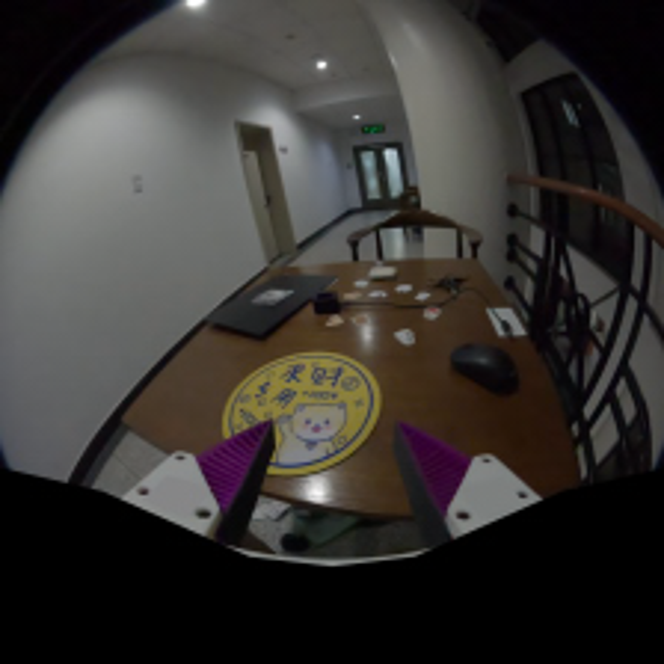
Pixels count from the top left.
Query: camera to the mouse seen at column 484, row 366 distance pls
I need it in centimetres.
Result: About 29.8 cm.
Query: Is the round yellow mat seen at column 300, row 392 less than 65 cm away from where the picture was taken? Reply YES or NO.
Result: YES.
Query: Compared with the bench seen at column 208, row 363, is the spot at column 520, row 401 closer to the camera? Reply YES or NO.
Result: YES.
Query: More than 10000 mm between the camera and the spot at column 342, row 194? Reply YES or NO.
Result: NO.
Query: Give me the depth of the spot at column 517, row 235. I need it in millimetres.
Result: About 1219 mm.
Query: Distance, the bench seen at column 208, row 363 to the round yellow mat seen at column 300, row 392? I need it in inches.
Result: About 8.8 in.
